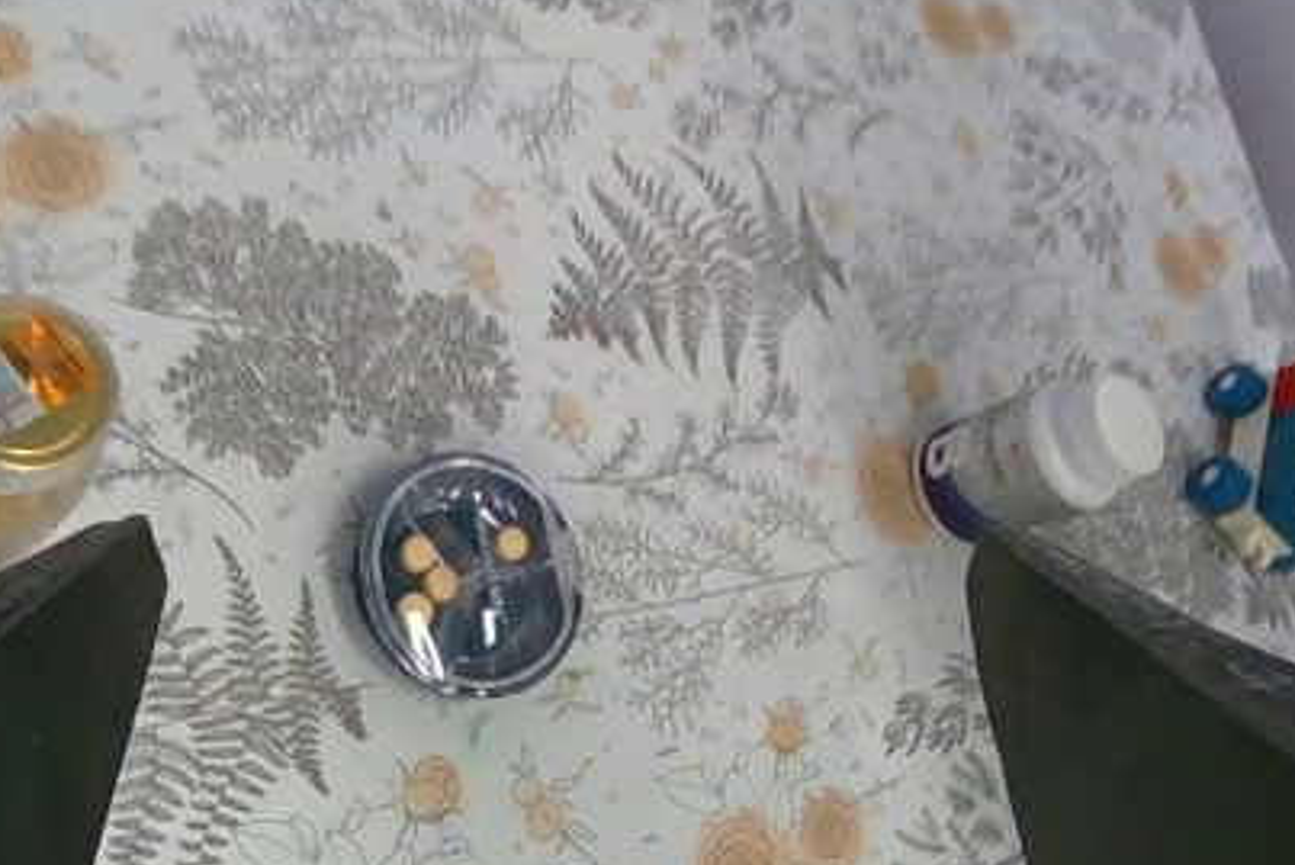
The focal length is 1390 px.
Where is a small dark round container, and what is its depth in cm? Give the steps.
Position in the image: (464, 545)
Endpoints: (469, 455), (469, 696)
Size in pixels = 696 - 455 = 241 px
Real size ≈ 7.2 cm
Distance from the camera = focal length · real size / size in pixels = 1390 · 7.2 / 241 = 41.5 cm
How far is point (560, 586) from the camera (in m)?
0.428
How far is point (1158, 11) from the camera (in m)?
0.819
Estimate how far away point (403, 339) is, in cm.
44.9
